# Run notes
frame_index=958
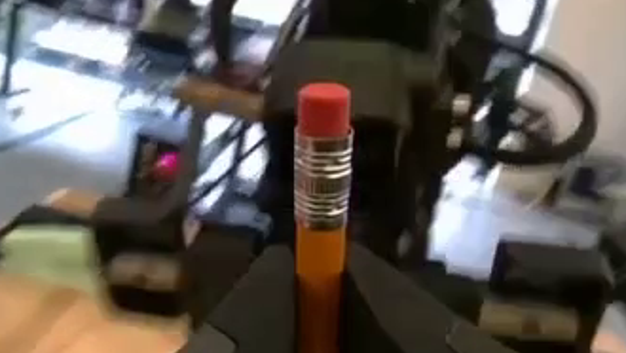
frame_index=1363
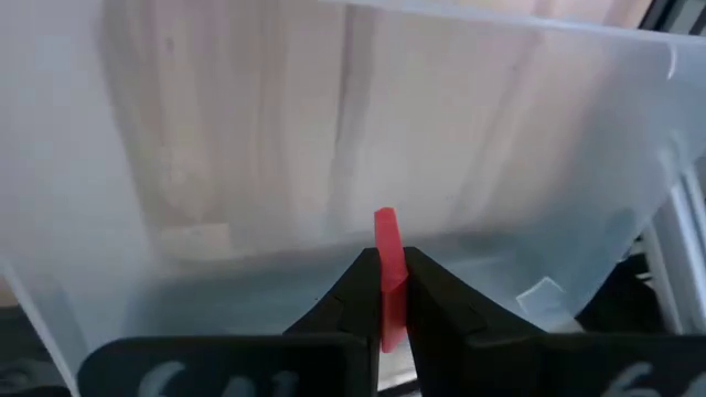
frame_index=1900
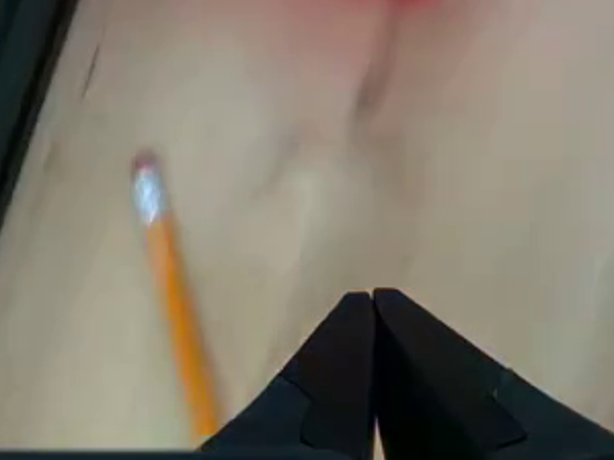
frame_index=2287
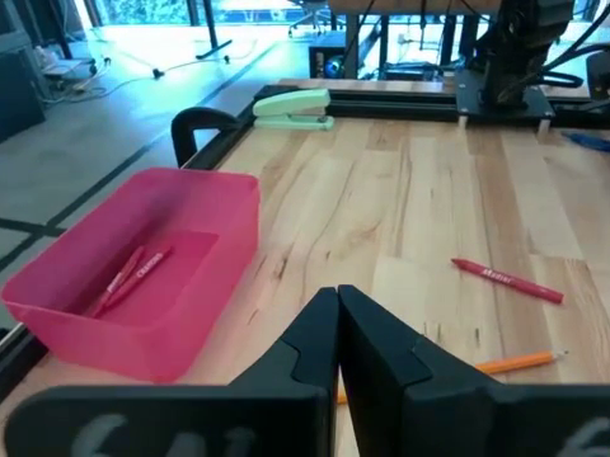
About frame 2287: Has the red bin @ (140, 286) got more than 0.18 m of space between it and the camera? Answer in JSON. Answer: {"result": true}
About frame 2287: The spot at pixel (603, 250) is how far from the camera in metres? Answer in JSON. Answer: {"result_m": 0.37}
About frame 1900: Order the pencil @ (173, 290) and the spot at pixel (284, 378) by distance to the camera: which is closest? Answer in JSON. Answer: {"result": "spot at pixel (284, 378)"}
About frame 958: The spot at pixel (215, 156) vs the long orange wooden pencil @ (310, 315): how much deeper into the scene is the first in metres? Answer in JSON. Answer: {"result_m": 2.88}
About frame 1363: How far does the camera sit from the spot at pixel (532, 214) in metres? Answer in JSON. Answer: {"result_m": 0.21}
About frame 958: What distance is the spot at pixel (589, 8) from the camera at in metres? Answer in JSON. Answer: {"result_m": 4.30}
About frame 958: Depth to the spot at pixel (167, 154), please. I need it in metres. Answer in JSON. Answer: {"result_m": 2.54}
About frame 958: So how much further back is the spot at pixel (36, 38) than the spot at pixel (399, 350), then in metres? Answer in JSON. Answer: {"result_m": 4.05}
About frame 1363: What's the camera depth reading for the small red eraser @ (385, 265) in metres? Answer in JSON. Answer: {"result_m": 0.09}
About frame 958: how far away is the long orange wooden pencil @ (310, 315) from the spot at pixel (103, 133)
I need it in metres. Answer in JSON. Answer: {"result_m": 4.10}
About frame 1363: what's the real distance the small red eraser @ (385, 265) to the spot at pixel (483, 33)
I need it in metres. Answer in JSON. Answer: {"result_m": 0.10}
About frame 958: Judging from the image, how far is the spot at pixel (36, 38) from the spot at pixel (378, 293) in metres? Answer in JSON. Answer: {"result_m": 4.58}
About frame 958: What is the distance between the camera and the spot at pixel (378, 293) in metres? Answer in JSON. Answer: {"result_m": 0.09}
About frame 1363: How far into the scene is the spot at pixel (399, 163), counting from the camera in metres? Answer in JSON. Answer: {"result_m": 0.16}
